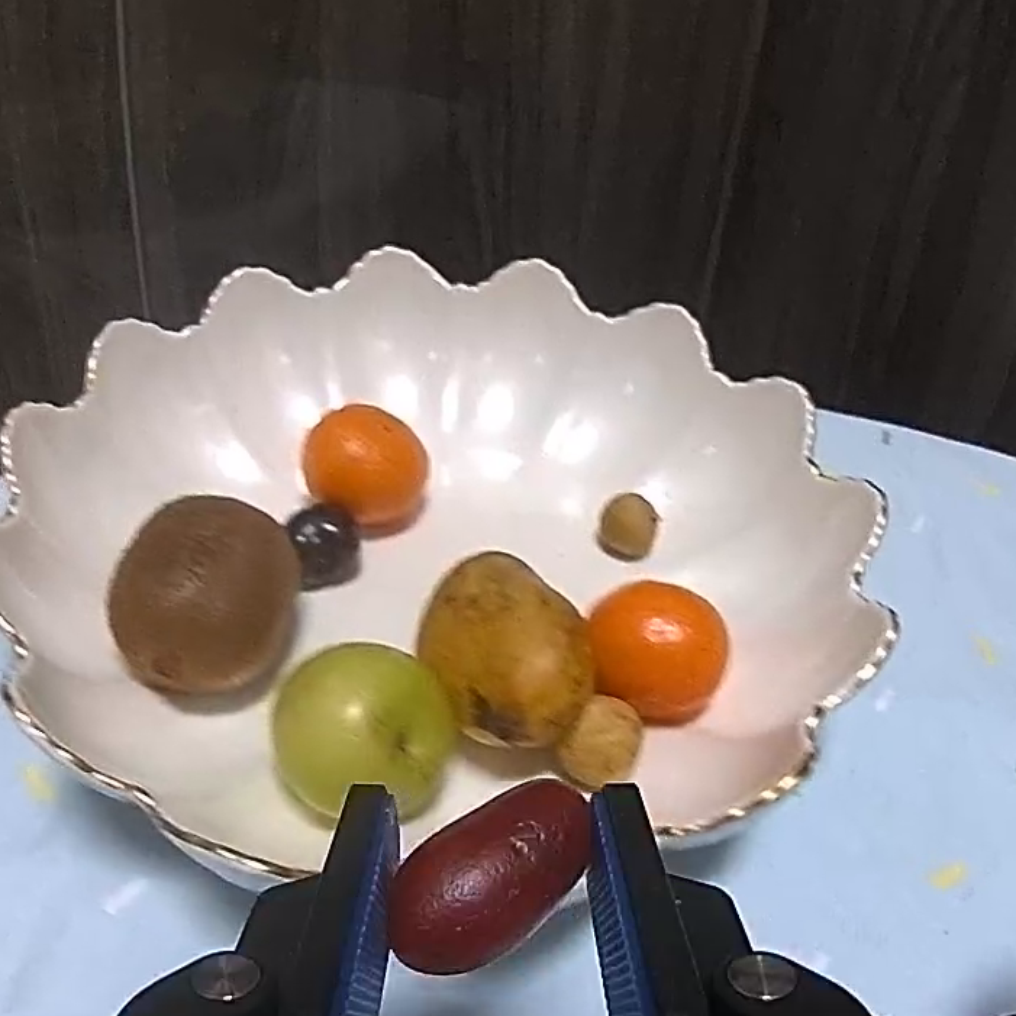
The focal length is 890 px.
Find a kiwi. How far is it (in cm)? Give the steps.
Position in the image: (202, 593)
Edge pixels: (171, 701), (238, 501)
Size in the image = √((238 - 171)² + (701 - 501)²) = 211 px
True size ≈ 6.2 cm
Depth = focal length × true size / size in the image = 890 × 6.2 / 211 = 26.2 cm
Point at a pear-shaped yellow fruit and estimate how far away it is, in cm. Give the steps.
Position in the image: (506, 647)
Edge pixels: (458, 711), (559, 593)
Size in the image = √((559 - 458)² + (711 - 593)²) = 155 px
True size ≈ 4.2 cm
Depth = focal length × true size / size in the image = 890 × 4.2 / 155 = 24.1 cm
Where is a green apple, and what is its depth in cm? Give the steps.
Position in the image: (361, 731)
Edge pixels: (271, 739), (459, 725)
Size in the image = √((459 - 271)² + (739 - 725)²) = 189 px
True size ≈ 4.9 cm
Depth = focal length × true size / size in the image = 890 × 4.9 / 189 = 23.1 cm
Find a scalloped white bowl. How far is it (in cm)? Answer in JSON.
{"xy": [213, 412], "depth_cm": 33.3}
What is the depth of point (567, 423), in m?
0.363
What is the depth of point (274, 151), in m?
0.441
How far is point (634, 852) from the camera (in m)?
0.104
